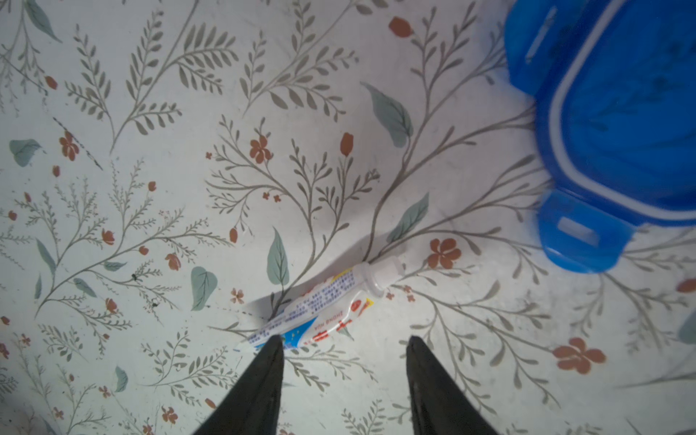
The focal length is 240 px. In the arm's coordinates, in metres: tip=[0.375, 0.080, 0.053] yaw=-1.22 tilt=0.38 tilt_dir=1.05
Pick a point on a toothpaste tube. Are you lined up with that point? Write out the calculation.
Toothpaste tube: pixel (320, 304)
Going straight down, the gripper lands at: (358, 315)
Gap right in the picture ~ -0.022 m
Gap up in the picture ~ 0.000 m
Picture right, in the arm's axes = (cos(yaw), sin(yaw)) = (cos(-1.22), sin(-1.22)) = (0.344, -0.939)
Picture up, in the arm's axes = (-sin(yaw), cos(yaw)) = (0.939, 0.344)
Move = gap right * picture right + gap up * picture up = -0.022 * (0.344, -0.939) + 0.000 * (0.939, 0.344) = (-0.008, 0.021) m
New position = tip + move = (0.375, 0.080) + (-0.008, 0.021) = (0.367, 0.101) m
Length of the move = sqrt((-0.008)**2 + 0.021**2) = 0.022 m
Lined up (within 0.02 m)? 0.022 >= 0.02, so no
